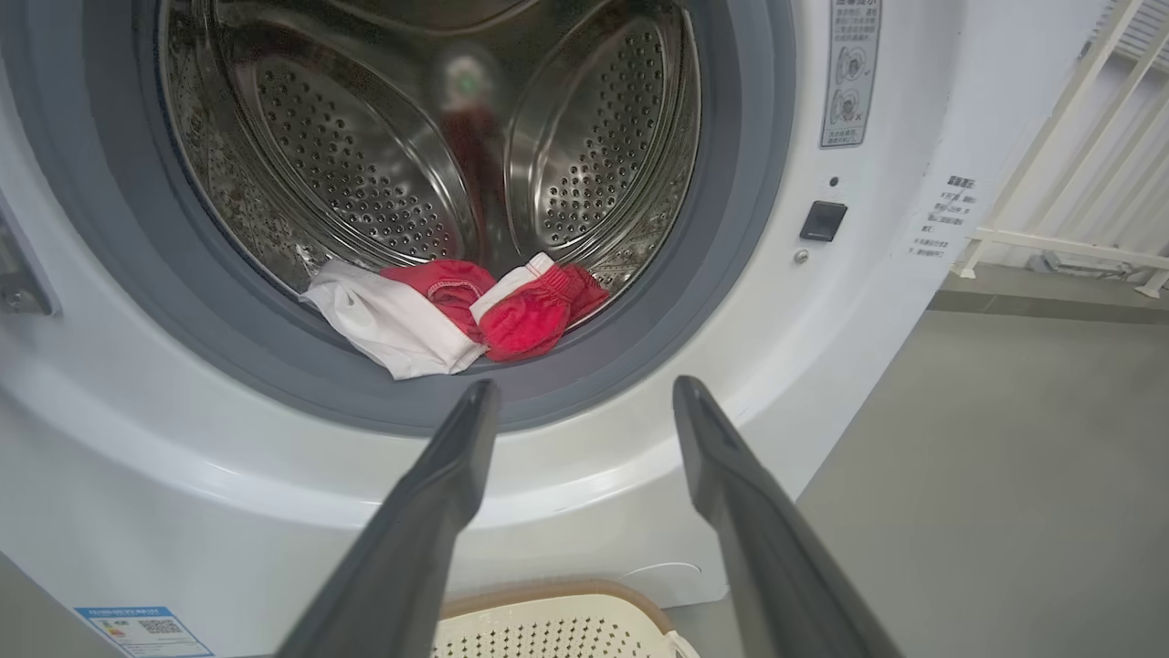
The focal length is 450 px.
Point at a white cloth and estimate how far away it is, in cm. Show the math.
Position in the image: (375, 309)
Edges: (323, 267), (452, 373)
Apparent size = sqrt((452 - 323)^2 + (373 - 267)^2) = 167 px
Real size: about 12.6 cm
Distance from the camera = focal length * real size / apparent size = 450 * 12.6 / 167 = 34.0 cm
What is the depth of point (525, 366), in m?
0.337
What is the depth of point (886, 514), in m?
0.728
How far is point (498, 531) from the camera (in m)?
0.357
